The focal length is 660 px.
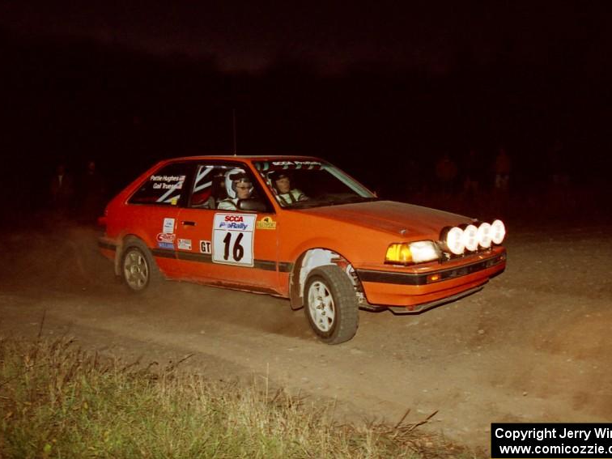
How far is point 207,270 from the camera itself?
6.78 metres

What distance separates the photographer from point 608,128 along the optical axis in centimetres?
3656

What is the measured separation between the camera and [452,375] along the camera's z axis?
5.05 metres

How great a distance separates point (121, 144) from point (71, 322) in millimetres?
37743

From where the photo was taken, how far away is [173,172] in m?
7.35

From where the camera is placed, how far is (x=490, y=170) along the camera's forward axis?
18546 millimetres

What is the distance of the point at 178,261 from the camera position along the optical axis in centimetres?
708

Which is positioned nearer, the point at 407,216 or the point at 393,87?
the point at 407,216

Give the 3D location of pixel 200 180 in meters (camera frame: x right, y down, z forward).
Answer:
(-1.13, -0.52, 7.06)

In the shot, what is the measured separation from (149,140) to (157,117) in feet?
12.6

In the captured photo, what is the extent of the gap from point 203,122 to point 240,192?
4155cm

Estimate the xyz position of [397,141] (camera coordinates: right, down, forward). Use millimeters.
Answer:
(6081, -5894, 44344)

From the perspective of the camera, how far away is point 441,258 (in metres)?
5.43

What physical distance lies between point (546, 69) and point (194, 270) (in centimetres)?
3711

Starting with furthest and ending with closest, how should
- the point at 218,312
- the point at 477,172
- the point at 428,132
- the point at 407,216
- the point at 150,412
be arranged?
the point at 428,132, the point at 477,172, the point at 218,312, the point at 407,216, the point at 150,412

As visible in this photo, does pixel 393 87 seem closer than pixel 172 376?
No

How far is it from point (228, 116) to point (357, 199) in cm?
4372

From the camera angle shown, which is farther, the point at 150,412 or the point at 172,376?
the point at 172,376

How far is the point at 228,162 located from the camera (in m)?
6.78

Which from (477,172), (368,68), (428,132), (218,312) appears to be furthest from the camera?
(368,68)

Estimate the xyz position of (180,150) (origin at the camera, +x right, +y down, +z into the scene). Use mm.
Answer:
(-8035, -5045, 42449)

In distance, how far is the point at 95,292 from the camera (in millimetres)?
8306

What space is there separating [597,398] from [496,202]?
1042cm
